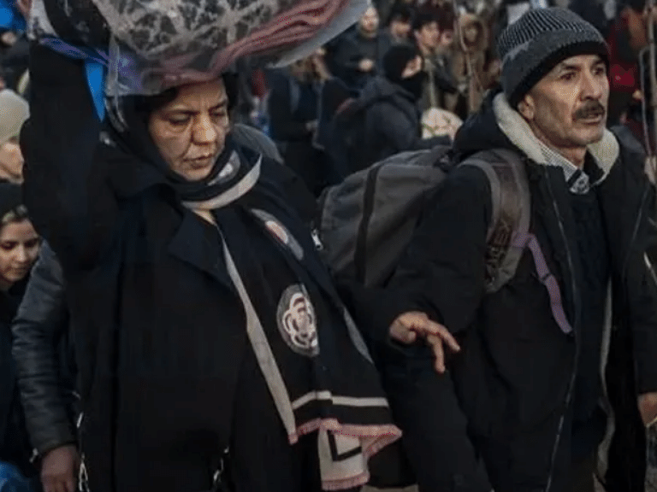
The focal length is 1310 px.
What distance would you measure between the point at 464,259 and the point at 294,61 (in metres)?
0.72

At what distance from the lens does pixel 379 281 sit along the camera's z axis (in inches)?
115

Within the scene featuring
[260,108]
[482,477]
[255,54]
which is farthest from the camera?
[260,108]

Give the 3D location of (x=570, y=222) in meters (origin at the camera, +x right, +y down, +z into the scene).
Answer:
(0.53, -0.05, 2.97)

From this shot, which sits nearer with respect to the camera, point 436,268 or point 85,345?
point 85,345

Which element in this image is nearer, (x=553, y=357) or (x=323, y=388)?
(x=323, y=388)

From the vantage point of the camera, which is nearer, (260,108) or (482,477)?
(482,477)

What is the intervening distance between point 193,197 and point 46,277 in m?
0.61

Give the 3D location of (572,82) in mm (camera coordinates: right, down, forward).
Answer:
(543, -367, 2978)

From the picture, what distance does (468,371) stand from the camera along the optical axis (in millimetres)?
2951

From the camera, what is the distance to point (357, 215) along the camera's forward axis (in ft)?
9.78

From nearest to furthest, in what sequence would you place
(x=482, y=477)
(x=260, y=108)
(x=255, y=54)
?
(x=255, y=54) → (x=482, y=477) → (x=260, y=108)

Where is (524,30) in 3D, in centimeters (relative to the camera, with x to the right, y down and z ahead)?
(45, -50, 304)

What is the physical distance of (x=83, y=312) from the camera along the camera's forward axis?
232 centimetres

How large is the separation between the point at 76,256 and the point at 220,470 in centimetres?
47

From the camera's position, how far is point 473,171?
2.90 meters

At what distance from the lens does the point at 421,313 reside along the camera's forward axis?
2.75 m

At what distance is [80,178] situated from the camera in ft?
6.96

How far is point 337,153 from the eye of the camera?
7.74 meters

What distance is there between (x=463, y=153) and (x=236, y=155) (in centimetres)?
76

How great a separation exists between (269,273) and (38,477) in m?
1.45

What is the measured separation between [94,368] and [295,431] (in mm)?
375

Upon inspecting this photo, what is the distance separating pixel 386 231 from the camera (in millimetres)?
2972
